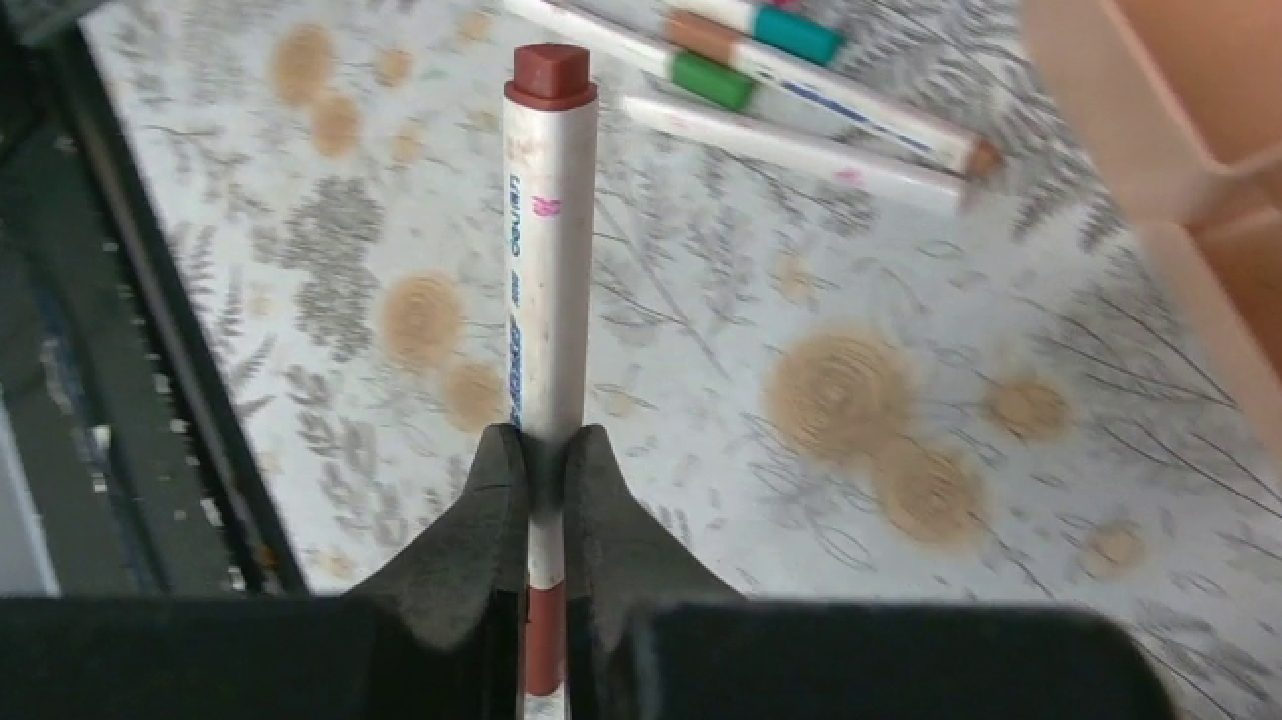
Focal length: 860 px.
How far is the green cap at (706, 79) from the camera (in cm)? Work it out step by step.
True span ≈ 3.1 cm
Edge pixels: (671, 63), (748, 98)
Span in the image = √((748 − 671)² + (98 − 63)²) = 85 px
Distance = focal length × true span / span in the image = 860 × 3.1 / 85 = 31.4 cm
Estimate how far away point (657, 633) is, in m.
0.03
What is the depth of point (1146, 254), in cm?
24.6
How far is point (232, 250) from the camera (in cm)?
41.8
